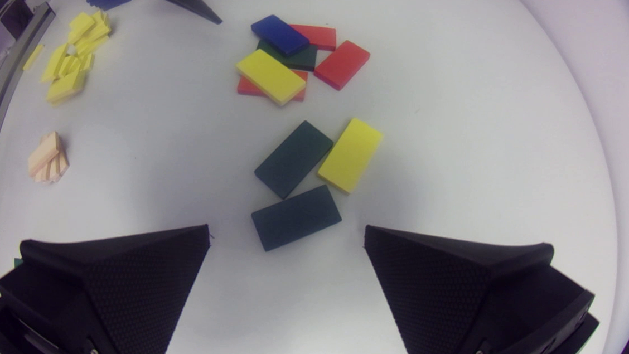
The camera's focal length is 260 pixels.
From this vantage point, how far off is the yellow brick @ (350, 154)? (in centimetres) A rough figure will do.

14 cm.

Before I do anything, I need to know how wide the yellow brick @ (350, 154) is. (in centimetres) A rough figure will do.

2 cm.

